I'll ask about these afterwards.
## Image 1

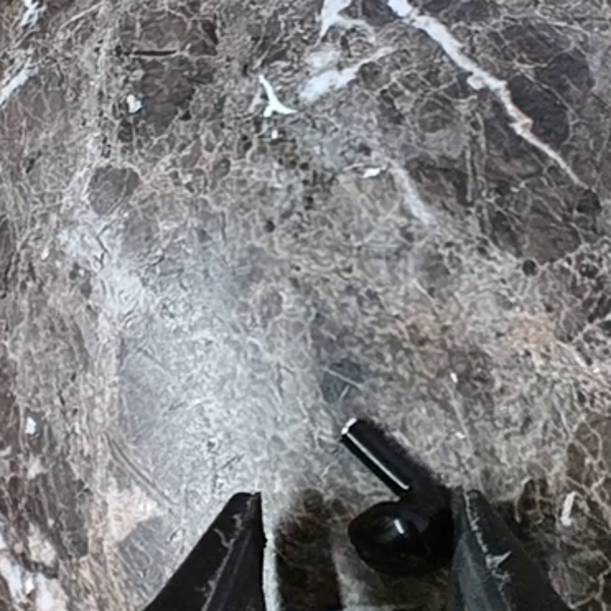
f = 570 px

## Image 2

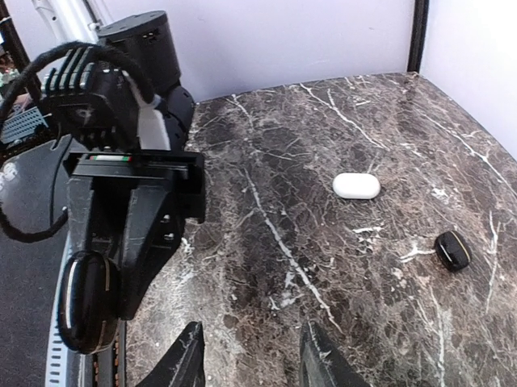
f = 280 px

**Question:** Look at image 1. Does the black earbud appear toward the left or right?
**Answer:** right

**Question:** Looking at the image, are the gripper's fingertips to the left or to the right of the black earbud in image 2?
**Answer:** right

